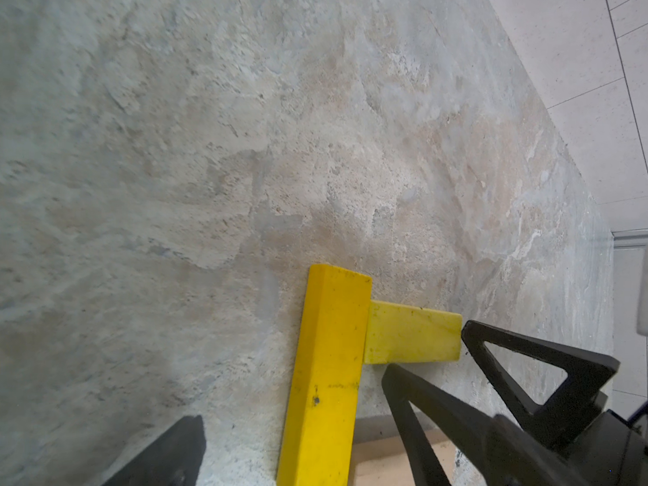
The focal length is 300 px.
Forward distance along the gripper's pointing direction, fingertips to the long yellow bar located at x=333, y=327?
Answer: 3.8 centimeters
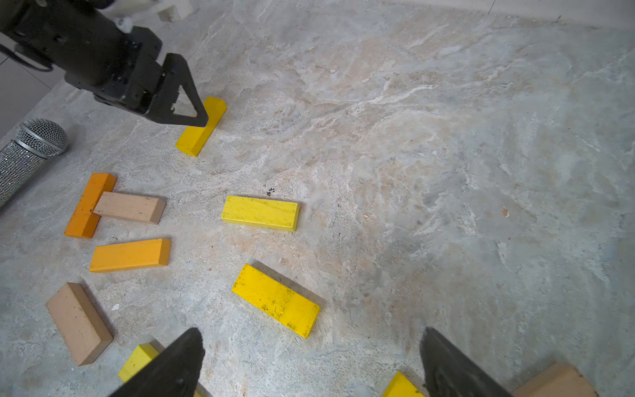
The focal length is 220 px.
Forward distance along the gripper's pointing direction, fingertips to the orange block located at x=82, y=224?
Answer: 19.5 centimeters
